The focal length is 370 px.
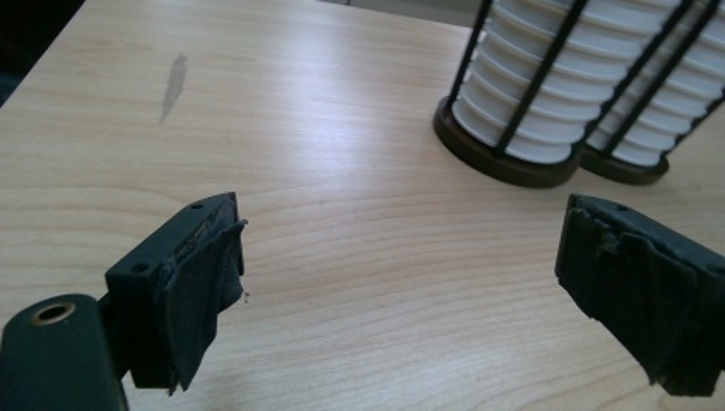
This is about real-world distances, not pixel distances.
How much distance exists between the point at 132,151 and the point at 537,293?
20.8 centimetres

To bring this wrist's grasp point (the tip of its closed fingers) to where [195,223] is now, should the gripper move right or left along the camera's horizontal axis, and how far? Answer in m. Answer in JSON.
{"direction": "left", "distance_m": 0.045}

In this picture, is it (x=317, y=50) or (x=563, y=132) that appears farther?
(x=317, y=50)

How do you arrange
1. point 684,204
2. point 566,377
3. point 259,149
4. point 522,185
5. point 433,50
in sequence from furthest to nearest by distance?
point 433,50, point 684,204, point 522,185, point 259,149, point 566,377

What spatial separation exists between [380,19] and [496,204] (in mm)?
328

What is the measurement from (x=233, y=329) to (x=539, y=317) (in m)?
0.128

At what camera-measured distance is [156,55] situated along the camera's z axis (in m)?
0.260

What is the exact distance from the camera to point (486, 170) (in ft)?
0.782

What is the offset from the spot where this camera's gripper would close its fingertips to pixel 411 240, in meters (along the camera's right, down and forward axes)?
(0.014, 0.010, 0.068)

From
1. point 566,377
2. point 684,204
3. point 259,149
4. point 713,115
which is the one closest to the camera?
point 566,377

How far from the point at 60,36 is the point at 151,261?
0.278 meters

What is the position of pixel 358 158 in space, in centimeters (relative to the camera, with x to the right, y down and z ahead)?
(-0.2, -2.8, 22.3)

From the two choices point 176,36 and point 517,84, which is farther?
point 176,36

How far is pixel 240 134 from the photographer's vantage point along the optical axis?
8.38 inches

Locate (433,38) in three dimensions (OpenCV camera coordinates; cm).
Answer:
(8.5, -19.9, 44.1)

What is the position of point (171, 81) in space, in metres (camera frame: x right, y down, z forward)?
(-0.123, -0.081, 0.239)

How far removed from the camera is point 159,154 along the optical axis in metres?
0.185

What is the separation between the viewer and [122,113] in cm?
20.3

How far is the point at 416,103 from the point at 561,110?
11.3cm

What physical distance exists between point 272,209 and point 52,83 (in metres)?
0.155

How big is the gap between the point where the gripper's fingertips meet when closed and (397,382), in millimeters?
56

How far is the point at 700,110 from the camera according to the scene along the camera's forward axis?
0.827 feet

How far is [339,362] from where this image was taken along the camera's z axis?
5.07 inches

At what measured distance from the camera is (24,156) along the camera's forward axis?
0.164 metres

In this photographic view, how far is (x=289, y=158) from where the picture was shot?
20.7 centimetres

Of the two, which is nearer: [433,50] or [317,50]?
[317,50]

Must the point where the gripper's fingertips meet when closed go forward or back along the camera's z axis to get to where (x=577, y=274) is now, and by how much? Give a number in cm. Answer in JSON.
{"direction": "back", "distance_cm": 2.2}
